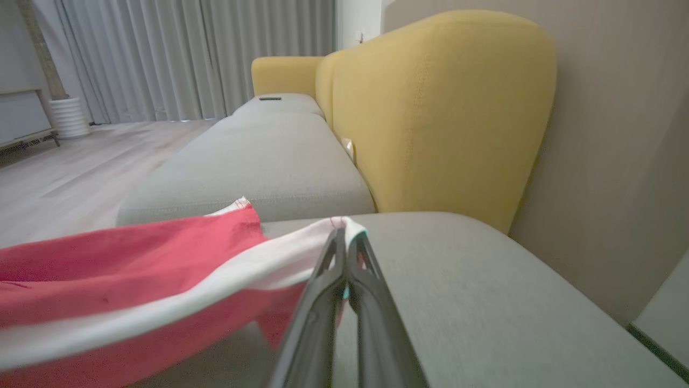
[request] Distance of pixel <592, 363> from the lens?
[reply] Around 20.6 cm.
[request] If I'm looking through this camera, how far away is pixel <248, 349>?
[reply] Around 20.6 cm.
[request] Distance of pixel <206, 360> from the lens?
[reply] Around 19.8 cm.
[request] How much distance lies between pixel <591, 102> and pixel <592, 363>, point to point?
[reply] Around 45.5 cm.
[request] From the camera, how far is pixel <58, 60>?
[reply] Around 257.6 cm.
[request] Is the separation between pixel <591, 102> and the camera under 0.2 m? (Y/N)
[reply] N.
